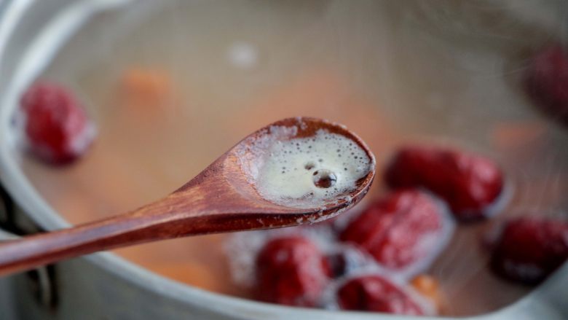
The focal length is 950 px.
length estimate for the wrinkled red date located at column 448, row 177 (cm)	3.6
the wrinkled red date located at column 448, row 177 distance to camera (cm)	30.3
